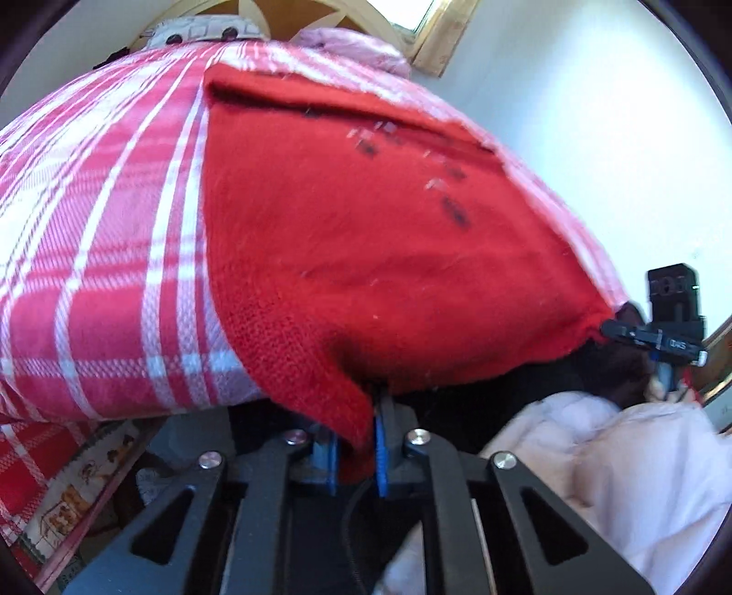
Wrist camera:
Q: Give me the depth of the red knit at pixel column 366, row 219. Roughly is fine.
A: Approximately 14cm.
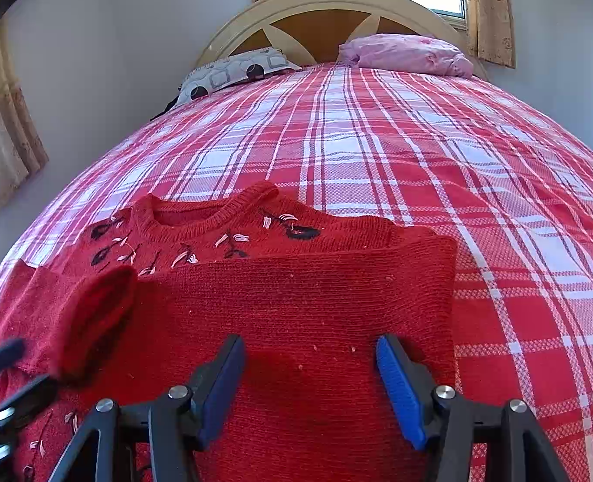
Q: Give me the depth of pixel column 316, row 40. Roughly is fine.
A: Approximately 123cm.
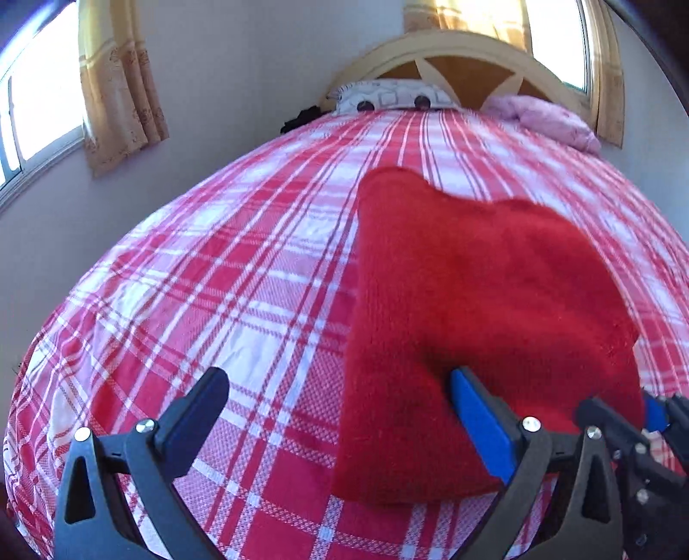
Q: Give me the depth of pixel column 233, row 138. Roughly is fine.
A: Approximately 137cm.
